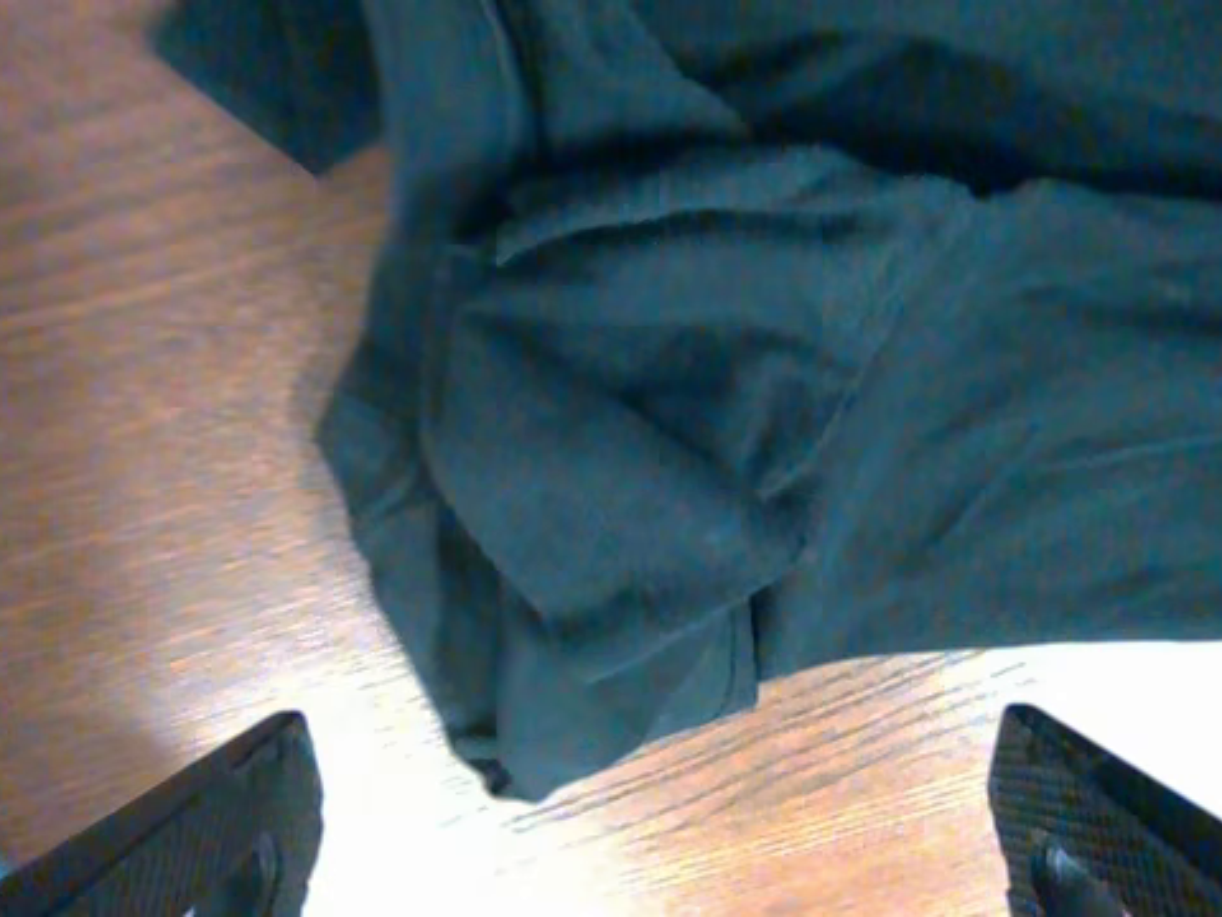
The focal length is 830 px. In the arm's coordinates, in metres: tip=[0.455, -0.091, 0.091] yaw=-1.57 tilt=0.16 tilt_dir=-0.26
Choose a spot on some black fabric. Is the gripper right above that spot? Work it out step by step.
Black fabric: at (922, 329)
Going straight down, the gripper lands at: (642, 532)
Error right in the image ≈ 0.060 m
Error up in the image ≈ 0.036 m
Image right, in the arm's axes = (cos(yaw), sin(yaw)) = (cos(-1.57), sin(-1.57)) = (0.001, -1.000)
Image up, in the arm's axes = (-sin(yaw), cos(yaw)) = (1.000, 0.001)
Move = error right × image right + error up × image up = 0.060 × (0.001, -1.000) + 0.036 × (1.000, 0.001) = (0.036, -0.060) m
Goal = tip + move = (0.455, -0.091) + (0.036, -0.060) = (0.491, -0.151) m
Length of the move = √(0.036² + (-0.060)²) = 0.070 m
Lined up (within 0.02 m)? 0.070 ≥ 0.02, so no
